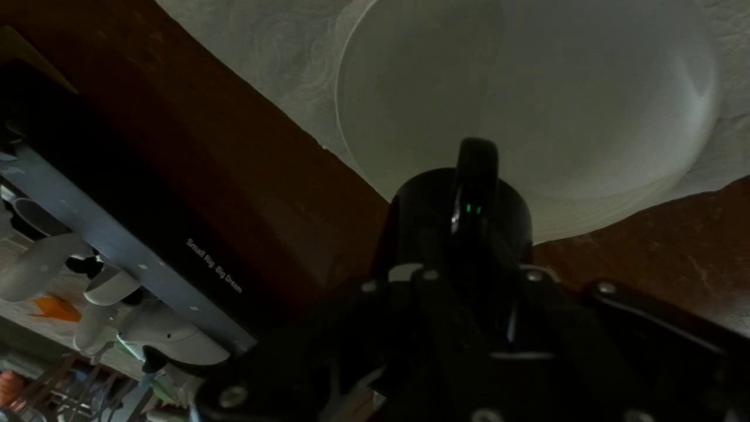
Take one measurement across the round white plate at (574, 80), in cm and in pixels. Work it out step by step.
Physical span ≈ 21.8 cm
Edges: (338, 121), (714, 121)
Span in the image = 714 - 338 = 376 px
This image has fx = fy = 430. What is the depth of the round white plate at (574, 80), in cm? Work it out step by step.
Depth = focal length * physical span / span in the image = 430 * 21.8 / 376 = 24.9 cm
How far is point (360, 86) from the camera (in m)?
0.276
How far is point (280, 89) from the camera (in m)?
0.321
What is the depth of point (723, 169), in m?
0.280
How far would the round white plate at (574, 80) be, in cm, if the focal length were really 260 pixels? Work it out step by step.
Depth = focal length * physical span / span in the image = 260 * 21.8 / 376 = 15.1 cm
